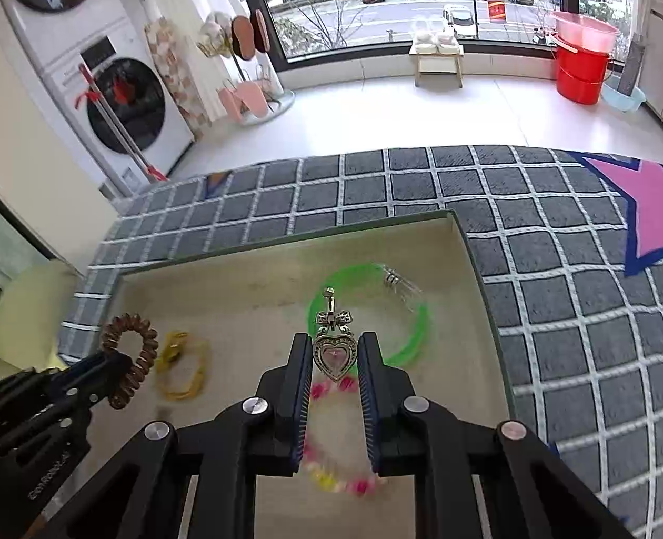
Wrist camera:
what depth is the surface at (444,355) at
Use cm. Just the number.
18.2
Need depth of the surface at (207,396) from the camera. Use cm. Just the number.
19.9
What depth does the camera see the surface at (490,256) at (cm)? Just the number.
21.3
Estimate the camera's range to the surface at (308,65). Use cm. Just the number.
161.2
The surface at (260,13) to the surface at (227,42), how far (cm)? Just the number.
22.4
